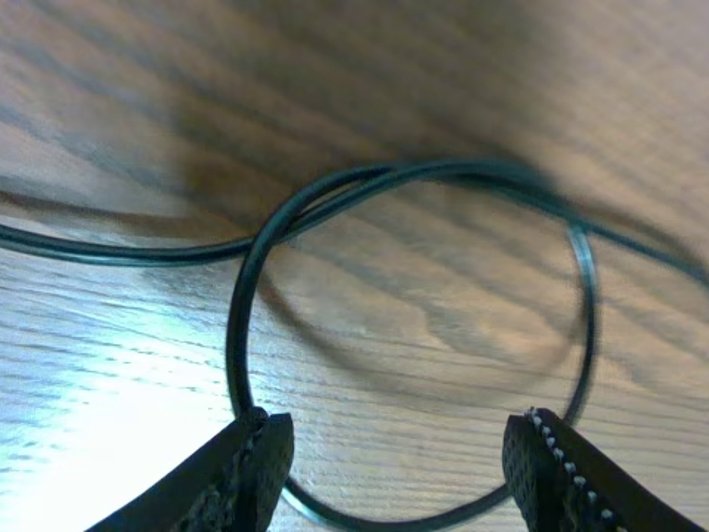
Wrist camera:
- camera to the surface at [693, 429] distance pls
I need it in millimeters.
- 198 millimeters.
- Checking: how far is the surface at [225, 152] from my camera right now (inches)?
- 4.8 inches.
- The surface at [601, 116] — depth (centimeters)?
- 14.7 centimeters.
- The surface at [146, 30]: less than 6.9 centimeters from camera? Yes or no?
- No.
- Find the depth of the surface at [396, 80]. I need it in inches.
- 5.0 inches.
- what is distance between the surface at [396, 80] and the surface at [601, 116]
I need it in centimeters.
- 7.1 centimeters.
